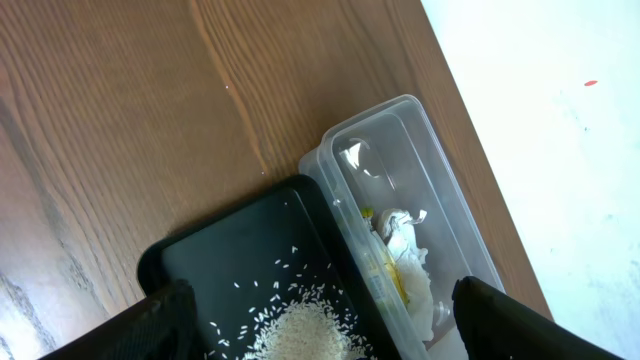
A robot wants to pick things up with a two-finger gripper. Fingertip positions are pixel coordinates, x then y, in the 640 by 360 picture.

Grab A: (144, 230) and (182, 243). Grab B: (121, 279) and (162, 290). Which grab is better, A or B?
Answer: B

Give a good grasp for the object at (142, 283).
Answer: [[126, 273], [164, 273]]

